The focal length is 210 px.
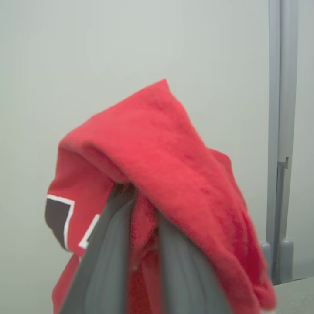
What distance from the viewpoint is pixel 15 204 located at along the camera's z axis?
21.87 inches

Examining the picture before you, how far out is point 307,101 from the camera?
55.0 centimetres

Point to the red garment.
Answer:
(153, 144)

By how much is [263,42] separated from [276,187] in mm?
384

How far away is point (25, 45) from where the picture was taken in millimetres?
457

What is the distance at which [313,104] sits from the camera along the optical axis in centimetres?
55.3

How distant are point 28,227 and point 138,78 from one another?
50.1cm

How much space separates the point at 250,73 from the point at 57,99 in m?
0.47

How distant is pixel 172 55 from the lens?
1.619 feet

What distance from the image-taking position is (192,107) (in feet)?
1.74

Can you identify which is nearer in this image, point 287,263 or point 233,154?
point 233,154

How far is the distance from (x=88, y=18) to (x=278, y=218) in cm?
73.5

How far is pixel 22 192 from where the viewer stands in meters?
0.55

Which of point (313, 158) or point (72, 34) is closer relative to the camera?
point (72, 34)

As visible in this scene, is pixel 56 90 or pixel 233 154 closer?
pixel 56 90

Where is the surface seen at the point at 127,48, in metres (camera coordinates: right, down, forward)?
(-0.069, -0.250, 0.481)

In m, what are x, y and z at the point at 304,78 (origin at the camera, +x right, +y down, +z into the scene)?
(0.371, -0.199, 0.534)

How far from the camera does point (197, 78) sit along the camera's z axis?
513mm
